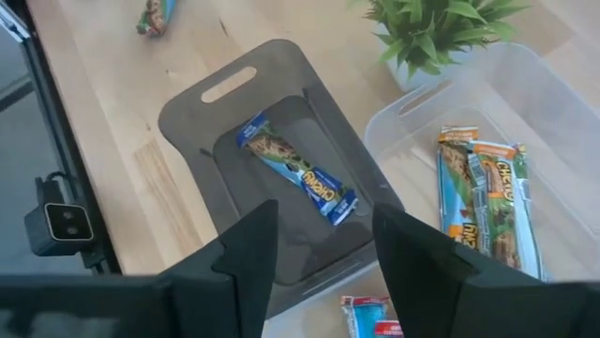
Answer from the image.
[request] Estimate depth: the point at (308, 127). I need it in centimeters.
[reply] 31.2
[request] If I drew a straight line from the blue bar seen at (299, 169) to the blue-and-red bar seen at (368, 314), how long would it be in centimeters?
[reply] 13.4
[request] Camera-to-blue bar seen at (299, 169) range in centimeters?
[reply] 27.7
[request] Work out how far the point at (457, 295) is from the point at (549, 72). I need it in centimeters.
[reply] 32.0
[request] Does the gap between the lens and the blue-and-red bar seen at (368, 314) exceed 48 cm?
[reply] No.
